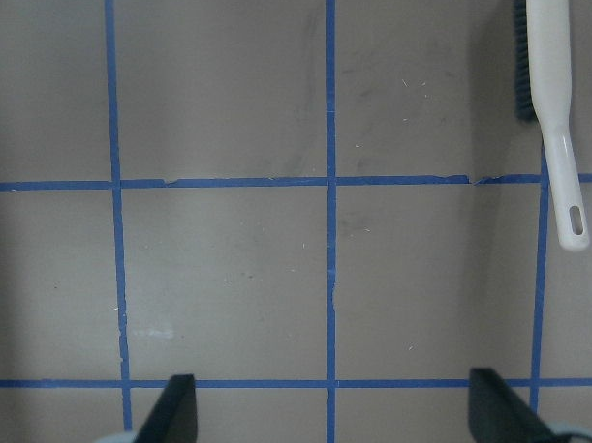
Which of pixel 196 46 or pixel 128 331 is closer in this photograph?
pixel 196 46

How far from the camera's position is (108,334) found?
53.1 centimetres

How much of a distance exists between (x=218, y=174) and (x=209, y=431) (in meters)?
0.310

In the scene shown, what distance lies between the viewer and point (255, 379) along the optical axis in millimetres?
534

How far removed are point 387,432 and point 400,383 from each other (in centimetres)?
6.4

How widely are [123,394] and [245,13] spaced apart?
0.464m

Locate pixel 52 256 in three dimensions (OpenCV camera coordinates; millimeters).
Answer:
(-283, 41, 522)

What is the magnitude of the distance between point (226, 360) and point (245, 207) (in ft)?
0.601

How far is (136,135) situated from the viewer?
505 mm

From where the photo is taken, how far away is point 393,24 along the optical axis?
19.13 inches

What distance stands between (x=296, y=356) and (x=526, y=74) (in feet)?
1.332

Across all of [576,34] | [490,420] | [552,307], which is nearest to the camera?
[490,420]

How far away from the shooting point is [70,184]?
512 mm

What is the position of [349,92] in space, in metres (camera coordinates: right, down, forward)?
(0.059, -0.142, 0.495)

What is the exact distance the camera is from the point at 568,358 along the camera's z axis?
0.523 metres

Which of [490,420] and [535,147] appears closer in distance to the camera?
[490,420]

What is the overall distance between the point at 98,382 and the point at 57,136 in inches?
11.54

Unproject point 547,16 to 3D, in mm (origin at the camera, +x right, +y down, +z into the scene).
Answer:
(244, -199, 434)

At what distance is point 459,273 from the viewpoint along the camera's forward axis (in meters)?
0.515

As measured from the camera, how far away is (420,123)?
1.631ft

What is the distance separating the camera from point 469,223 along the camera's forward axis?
508mm

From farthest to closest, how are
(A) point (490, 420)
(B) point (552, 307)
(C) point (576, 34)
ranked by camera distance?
(B) point (552, 307), (C) point (576, 34), (A) point (490, 420)

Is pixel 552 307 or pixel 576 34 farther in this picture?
pixel 552 307
